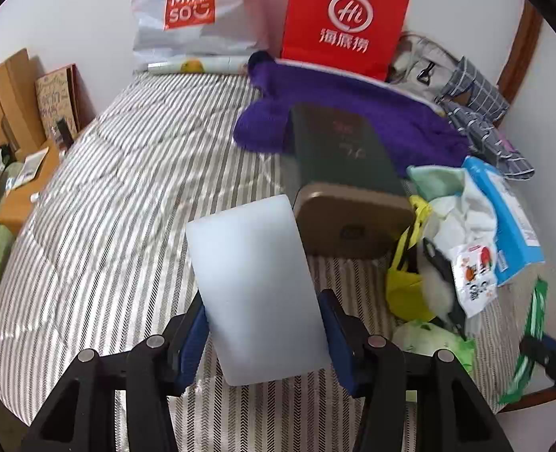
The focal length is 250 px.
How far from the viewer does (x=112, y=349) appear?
0.380ft

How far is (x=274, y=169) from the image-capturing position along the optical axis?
0.233 m

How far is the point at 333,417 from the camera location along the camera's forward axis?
116mm

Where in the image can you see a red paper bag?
[345,15]

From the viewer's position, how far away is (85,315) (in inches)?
4.84

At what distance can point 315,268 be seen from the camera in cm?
17.5

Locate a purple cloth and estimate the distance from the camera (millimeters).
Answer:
(409, 126), 351 millimeters

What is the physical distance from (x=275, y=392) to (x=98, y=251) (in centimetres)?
16.3

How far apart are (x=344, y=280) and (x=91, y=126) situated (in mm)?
359

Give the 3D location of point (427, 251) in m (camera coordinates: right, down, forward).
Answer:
(0.107, 0.017, 0.150)

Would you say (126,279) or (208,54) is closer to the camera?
(126,279)

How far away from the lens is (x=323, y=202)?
0.136m

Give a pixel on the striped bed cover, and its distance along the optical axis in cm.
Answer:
[118,202], 18.1 cm

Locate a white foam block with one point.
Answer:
(258, 286)

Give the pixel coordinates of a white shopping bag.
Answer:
(190, 7)

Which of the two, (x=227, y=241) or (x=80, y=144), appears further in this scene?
(x=80, y=144)

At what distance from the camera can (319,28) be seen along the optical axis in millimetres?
342

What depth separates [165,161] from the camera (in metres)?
0.217

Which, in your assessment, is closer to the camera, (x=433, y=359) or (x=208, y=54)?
(x=433, y=359)

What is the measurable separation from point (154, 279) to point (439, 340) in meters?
0.200

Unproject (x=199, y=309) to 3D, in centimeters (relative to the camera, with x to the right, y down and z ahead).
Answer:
(-3.1, 3.4, 9.1)

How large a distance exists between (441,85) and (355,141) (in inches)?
18.02
